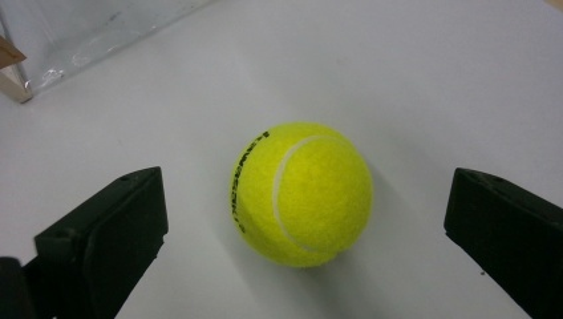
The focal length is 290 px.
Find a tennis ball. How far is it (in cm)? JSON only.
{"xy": [302, 184], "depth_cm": 10.7}
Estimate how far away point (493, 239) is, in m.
0.074
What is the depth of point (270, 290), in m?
0.154
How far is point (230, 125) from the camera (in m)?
0.191
